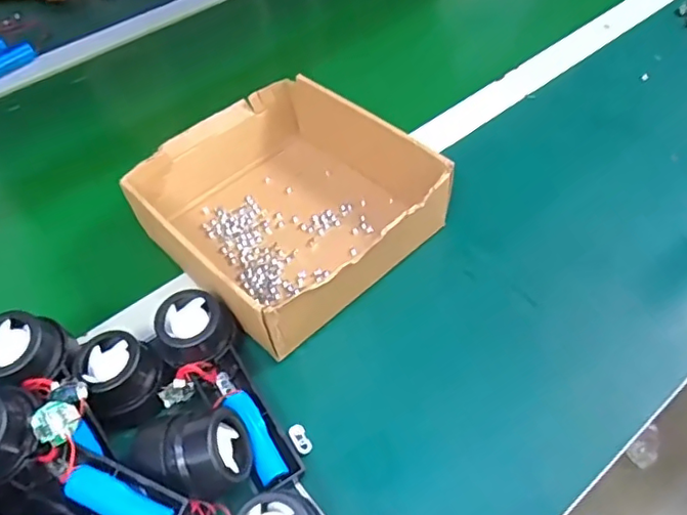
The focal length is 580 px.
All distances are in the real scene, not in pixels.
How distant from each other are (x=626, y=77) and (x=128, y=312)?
56.9cm

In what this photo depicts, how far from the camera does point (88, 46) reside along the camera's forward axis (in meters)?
0.783

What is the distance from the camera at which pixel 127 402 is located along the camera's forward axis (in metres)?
0.412

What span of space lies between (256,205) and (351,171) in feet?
0.321

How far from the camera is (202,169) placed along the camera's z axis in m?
0.558

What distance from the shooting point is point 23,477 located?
349 mm

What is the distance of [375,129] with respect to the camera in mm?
523

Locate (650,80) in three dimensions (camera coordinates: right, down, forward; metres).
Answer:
(0.335, -0.193, 0.635)

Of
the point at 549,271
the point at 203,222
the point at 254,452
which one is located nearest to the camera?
the point at 254,452

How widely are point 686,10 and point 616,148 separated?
26.6 cm

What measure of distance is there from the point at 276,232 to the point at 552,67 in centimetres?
37.1

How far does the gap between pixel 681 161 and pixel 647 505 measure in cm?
71.7

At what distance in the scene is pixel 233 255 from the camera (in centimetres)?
52.0

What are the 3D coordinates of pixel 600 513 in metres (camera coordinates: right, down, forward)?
(0.444, 0.443, 1.012)

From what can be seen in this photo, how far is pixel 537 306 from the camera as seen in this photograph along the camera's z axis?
0.478 meters

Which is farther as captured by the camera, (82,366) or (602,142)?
(602,142)

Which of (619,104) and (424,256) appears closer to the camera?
(424,256)

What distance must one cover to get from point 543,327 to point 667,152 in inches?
9.29

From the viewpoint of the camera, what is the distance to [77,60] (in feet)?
2.540

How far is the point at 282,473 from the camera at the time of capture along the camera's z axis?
390 millimetres

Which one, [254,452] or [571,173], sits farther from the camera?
[571,173]

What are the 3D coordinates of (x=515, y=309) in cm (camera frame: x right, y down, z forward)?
(14.2, 4.3, 48.3)

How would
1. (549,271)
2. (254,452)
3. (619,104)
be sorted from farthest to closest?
(619,104), (549,271), (254,452)
